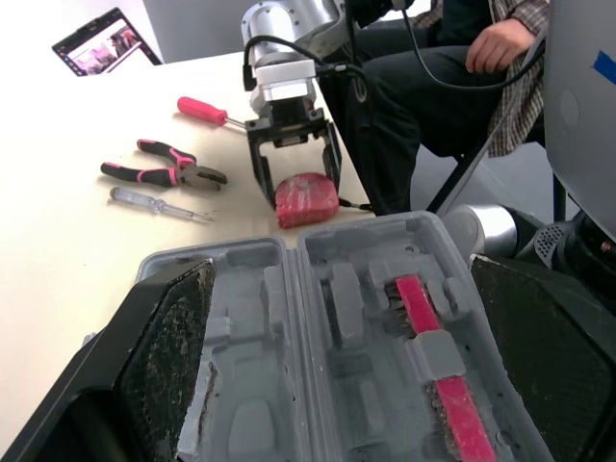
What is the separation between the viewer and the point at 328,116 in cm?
44.3

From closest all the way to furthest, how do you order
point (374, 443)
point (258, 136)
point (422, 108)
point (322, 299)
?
1. point (374, 443)
2. point (322, 299)
3. point (258, 136)
4. point (422, 108)

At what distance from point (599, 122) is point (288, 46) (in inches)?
8.99

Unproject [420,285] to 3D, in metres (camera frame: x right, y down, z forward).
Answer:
(0.072, 0.036, 0.249)

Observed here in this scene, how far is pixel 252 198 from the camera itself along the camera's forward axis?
0.362m

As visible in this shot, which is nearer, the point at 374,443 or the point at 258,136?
the point at 374,443

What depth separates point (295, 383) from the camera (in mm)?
212

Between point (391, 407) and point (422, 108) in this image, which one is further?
point (422, 108)

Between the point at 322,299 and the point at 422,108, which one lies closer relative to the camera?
the point at 322,299

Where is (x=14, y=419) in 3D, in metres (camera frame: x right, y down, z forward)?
(-0.184, 0.117, 0.232)

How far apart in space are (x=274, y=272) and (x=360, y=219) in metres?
0.083

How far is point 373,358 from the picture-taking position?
226 millimetres

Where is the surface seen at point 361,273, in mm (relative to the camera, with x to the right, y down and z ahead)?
(36, 30, 270)

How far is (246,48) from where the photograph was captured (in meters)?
0.322

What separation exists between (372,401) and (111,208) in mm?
308

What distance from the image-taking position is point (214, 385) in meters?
0.224

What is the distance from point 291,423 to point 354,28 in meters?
0.315

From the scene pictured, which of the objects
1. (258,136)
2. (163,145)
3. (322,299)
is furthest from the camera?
(163,145)

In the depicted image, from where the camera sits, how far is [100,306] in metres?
0.286

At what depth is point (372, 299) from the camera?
254 mm

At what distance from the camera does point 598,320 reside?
2.52 inches

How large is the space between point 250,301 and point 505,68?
2.568 feet

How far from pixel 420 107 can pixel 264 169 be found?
619mm
